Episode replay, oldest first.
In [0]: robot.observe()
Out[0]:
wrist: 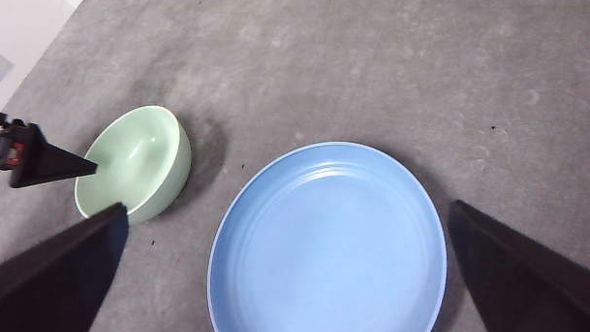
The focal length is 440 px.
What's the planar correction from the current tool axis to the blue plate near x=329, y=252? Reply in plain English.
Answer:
Move 33 mm right and 168 mm down.
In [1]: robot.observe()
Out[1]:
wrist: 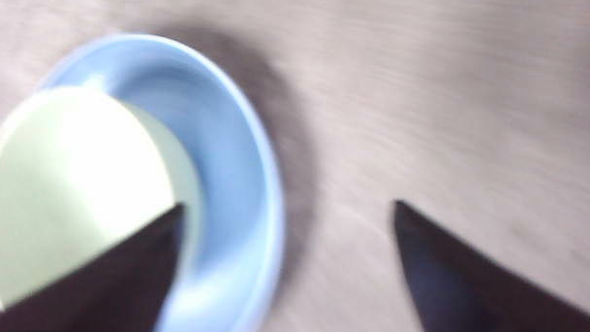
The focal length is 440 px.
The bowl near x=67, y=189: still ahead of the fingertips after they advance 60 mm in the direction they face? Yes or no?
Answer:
Yes
